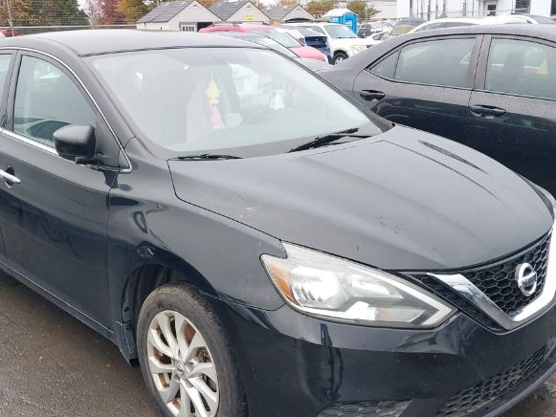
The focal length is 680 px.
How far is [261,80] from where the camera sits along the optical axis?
3.78m

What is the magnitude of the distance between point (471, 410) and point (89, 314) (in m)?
1.81

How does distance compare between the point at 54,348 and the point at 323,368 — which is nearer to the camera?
the point at 323,368

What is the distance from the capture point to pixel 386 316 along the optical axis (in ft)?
7.41

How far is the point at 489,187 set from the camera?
9.63 ft

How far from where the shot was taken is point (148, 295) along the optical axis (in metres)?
2.86

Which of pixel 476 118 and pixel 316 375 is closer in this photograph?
pixel 316 375

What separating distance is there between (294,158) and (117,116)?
0.82 meters

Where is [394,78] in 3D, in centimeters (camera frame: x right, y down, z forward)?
(102, -113, 605)

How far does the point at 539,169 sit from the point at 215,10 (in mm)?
57389

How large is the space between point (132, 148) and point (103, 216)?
12.7 inches

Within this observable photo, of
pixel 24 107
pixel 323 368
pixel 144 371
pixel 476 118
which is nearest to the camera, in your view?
pixel 323 368

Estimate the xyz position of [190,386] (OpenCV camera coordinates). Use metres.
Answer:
(-0.35, 0.72, 2.71)

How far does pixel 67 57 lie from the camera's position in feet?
11.2

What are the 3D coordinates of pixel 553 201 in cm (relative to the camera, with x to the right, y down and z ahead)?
(128, -3, 322)

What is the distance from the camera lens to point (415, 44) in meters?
6.01

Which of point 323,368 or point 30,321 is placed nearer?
point 323,368

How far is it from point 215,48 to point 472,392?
237 centimetres

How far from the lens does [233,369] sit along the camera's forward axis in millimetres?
2463

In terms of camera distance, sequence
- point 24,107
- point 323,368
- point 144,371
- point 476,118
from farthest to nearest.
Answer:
point 476,118 → point 24,107 → point 144,371 → point 323,368

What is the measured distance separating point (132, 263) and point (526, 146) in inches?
134

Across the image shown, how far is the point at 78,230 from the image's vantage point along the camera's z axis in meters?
3.11

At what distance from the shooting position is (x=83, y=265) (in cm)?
315
